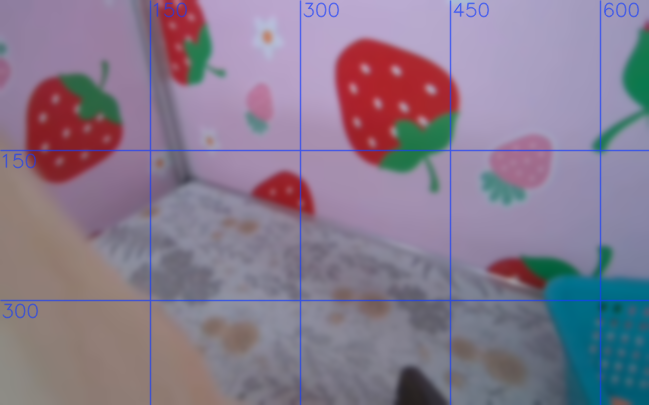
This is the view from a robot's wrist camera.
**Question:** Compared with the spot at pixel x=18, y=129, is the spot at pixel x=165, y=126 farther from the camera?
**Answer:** Yes

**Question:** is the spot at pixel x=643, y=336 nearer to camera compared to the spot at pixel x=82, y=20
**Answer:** Yes

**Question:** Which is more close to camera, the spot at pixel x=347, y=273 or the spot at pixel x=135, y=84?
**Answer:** Checking the spot at pixel x=347, y=273 against the spot at pixel x=135, y=84, the one with less depth is the spot at pixel x=347, y=273.

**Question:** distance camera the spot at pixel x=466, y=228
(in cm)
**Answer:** The distance from the camera to the spot at pixel x=466, y=228 is 53.4 cm.

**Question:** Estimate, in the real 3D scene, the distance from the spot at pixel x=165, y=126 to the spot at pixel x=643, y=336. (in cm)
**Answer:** As the crow flies, the spot at pixel x=165, y=126 to the spot at pixel x=643, y=336 is 79.5 cm.

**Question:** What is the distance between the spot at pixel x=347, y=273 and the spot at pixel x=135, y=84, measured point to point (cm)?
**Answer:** The estimated distance from the spot at pixel x=135, y=84 to the spot at pixel x=347, y=273 is 54.9 cm.

